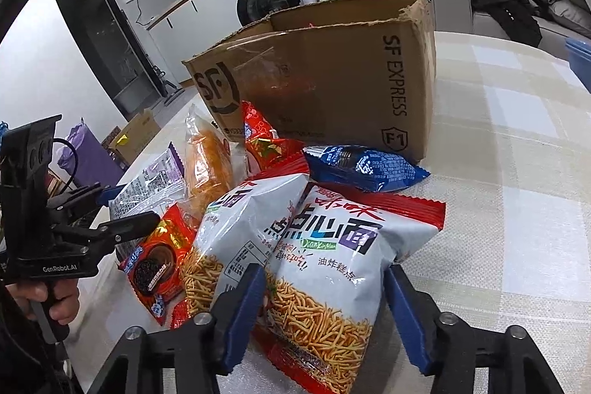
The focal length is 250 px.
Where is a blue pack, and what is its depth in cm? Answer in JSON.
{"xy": [373, 171], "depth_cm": 14.7}
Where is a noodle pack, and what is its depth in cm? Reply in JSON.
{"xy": [325, 269], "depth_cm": 11.0}
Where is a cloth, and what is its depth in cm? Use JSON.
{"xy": [537, 247], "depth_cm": 12.4}
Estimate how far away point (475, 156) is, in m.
0.181
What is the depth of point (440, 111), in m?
0.223
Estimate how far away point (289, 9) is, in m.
0.257
